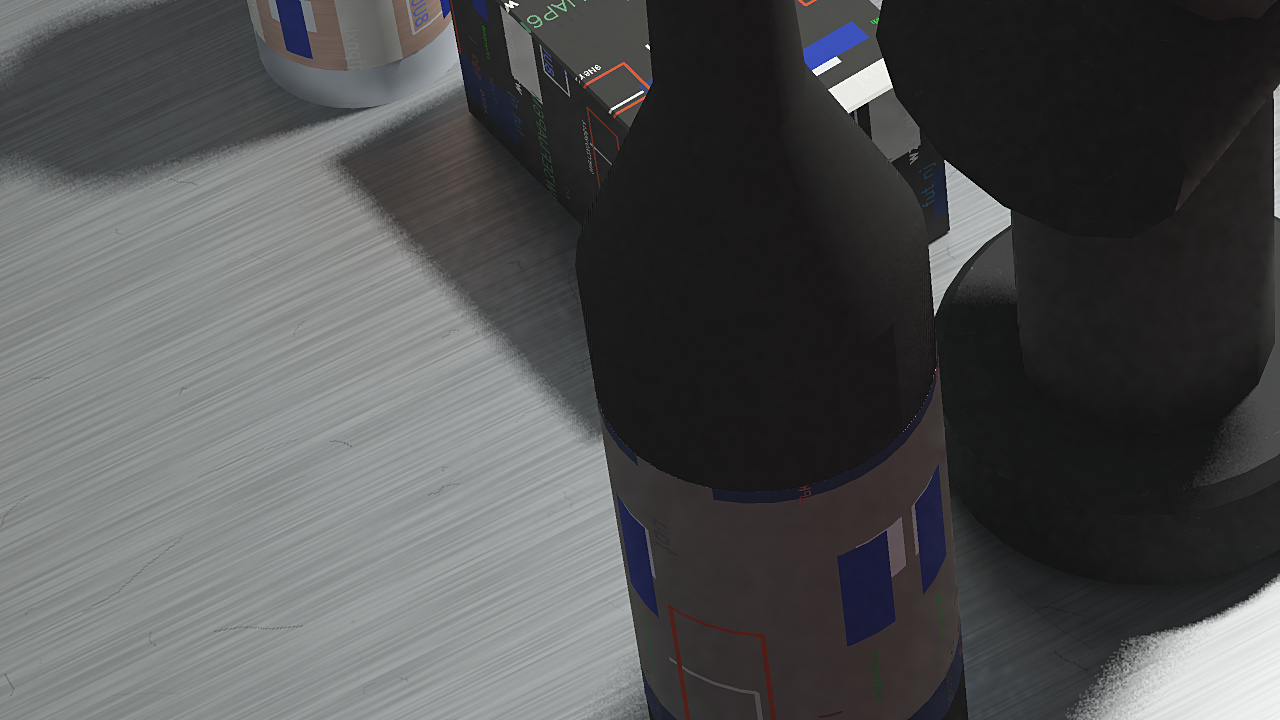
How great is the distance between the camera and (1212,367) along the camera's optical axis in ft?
3.949

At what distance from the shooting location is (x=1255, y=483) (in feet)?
3.960

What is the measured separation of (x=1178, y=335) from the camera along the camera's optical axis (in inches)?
46.89

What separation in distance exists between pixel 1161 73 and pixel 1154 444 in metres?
0.151

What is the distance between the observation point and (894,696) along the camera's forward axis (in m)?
1.136

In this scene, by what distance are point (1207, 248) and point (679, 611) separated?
0.526ft

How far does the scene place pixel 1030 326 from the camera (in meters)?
1.215

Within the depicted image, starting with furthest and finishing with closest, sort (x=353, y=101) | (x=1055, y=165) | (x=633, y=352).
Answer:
(x=353, y=101)
(x=1055, y=165)
(x=633, y=352)

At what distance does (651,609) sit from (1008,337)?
0.160 meters

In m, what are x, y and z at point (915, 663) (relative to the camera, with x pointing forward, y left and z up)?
(1.134, -0.063, -0.069)

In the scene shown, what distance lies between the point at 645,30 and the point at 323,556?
15.9cm

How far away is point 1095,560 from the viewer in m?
1.223

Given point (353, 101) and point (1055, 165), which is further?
point (353, 101)

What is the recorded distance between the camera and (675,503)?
108.1 cm

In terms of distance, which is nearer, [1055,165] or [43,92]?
[1055,165]

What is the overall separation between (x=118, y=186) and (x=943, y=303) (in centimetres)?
24.3

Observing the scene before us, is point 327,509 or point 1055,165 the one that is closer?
point 1055,165

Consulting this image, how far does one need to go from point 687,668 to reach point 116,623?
0.626 ft

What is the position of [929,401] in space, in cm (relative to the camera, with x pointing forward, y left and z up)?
(108.4, -6.3, -0.9)

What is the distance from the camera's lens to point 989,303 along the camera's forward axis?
1.250m

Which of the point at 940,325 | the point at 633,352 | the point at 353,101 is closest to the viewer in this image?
the point at 633,352

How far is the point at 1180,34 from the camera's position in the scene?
1.095 meters

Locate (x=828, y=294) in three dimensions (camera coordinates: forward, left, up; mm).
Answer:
(1037, -39, 14)
